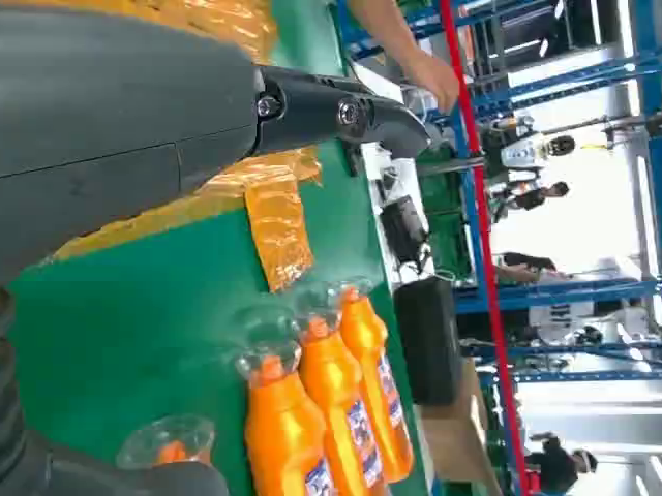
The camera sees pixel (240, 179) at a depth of 18 in.
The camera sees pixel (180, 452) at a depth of 11 in.
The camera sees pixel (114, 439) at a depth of 11 in.
